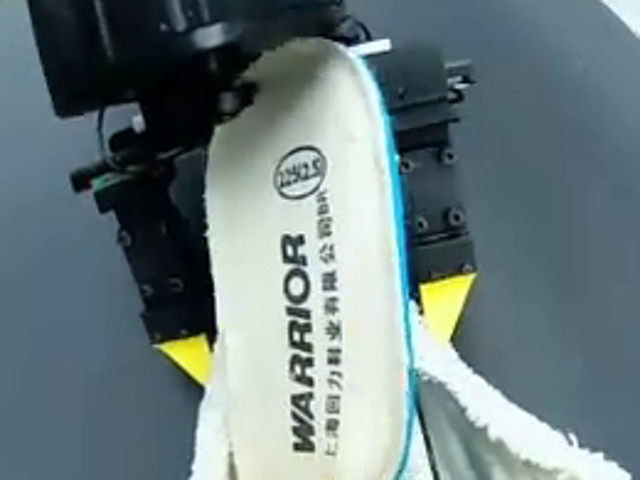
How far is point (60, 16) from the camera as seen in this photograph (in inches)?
3.20

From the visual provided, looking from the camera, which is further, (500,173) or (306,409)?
(500,173)

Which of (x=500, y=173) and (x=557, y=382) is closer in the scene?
(x=557, y=382)

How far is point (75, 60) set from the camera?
0.084m

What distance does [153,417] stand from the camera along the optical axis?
20.0cm

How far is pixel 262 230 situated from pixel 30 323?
17.5 centimetres

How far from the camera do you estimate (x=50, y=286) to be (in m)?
0.239

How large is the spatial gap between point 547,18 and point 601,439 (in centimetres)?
25.6

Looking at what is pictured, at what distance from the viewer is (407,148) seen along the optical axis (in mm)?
161

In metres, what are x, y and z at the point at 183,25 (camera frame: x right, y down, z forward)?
(-0.022, -0.035, 0.078)

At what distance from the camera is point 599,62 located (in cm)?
26.9

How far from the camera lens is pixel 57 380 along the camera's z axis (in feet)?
0.702

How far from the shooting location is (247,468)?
12.1 cm

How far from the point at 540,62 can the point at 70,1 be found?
264mm

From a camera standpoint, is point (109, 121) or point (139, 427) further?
point (109, 121)

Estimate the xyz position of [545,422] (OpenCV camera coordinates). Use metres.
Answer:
(0.087, 0.069, 0.178)

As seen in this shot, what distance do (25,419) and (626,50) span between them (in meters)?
0.394

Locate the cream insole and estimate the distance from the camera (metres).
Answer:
(311, 289), 0.117 metres
